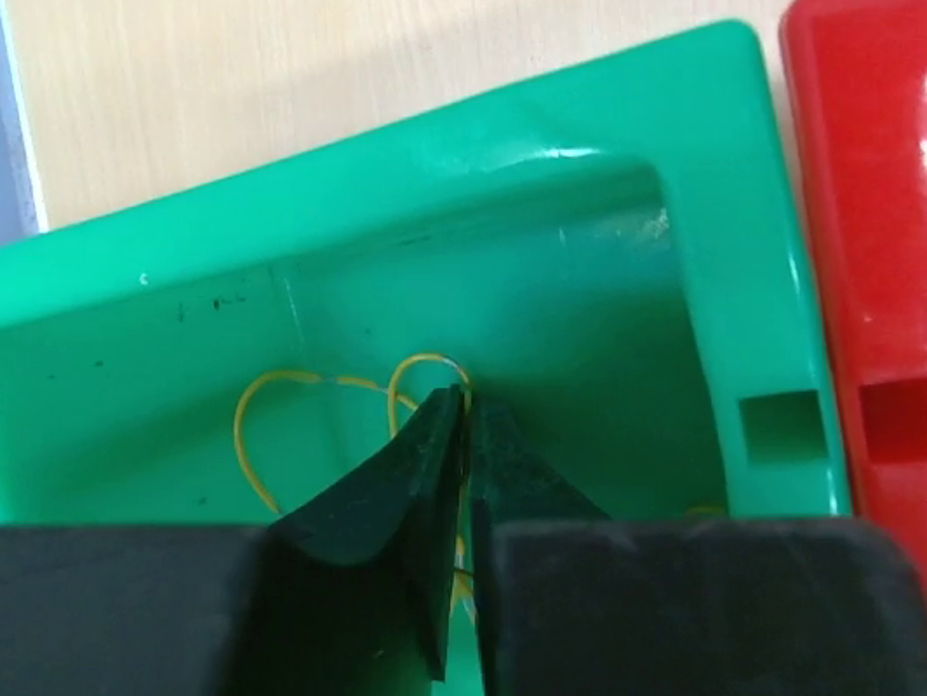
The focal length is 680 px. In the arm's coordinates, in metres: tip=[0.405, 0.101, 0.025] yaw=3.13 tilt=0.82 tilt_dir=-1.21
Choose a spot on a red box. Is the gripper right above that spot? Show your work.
Red box: pixel (915, 53)
Going straight down, the gripper lands at: (466, 402)
Error right in the picture ≈ 0.069 m
Error up in the picture ≈ 0.050 m
Picture right, in the arm's axes = (cos(yaw), sin(yaw)) = (cos(3.13), sin(3.13)) = (-1.000, 0.012)
Picture up, in the arm's axes = (-sin(yaw), cos(yaw)) = (-0.012, -1.000)
Move = error right * picture right + error up * picture up = 0.069 * (-1.000, 0.012) + 0.050 * (-0.012, -1.000) = (-0.070, -0.049) m
Goal = tip + move = (0.405, 0.101) + (-0.070, -0.049) = (0.335, 0.052) m
Length of the move = sqrt((-0.070)^2 + (-0.049)^2) = 0.085 m
Lined up (within 0.02 m)? 0.085 >= 0.02, so no
